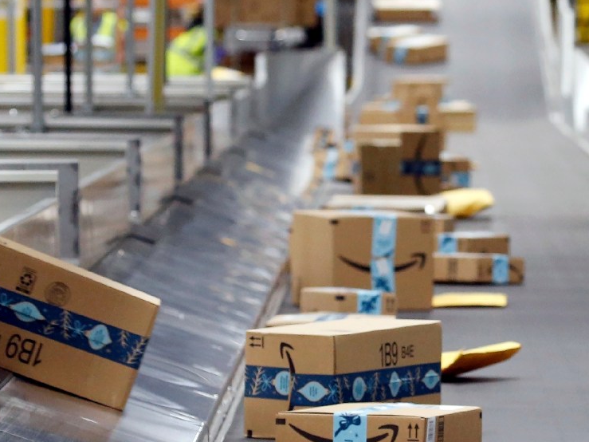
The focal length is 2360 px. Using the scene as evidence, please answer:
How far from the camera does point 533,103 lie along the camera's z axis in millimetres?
27096

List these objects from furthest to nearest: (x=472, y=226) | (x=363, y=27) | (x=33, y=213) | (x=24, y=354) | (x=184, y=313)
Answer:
(x=363, y=27), (x=472, y=226), (x=184, y=313), (x=33, y=213), (x=24, y=354)

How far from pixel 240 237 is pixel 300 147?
9.08 meters

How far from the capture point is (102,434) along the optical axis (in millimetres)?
5946

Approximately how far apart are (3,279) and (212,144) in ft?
36.8

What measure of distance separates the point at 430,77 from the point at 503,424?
2139cm

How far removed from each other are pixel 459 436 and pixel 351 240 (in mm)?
3604

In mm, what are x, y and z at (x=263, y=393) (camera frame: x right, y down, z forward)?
(-86, 476, 6512)

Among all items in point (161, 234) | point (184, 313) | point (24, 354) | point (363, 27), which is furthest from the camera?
point (363, 27)

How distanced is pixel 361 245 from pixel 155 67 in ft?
16.0

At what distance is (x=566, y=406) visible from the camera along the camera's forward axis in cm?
711

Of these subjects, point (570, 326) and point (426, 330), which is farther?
point (570, 326)

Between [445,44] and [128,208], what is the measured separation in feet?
60.7

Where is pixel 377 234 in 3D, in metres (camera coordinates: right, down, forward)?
(0.34, 0.05, 9.77)

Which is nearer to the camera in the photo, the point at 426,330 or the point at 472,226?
the point at 426,330

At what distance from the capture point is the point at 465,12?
3164 cm

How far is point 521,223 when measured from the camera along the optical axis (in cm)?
1428

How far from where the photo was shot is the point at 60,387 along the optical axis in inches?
246

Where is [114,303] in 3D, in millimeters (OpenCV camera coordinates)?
(-464, 213, 6082)

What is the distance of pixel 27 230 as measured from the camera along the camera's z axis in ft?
24.3

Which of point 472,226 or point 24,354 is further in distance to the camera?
point 472,226

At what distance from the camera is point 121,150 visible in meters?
10.6

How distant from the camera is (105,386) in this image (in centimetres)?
628
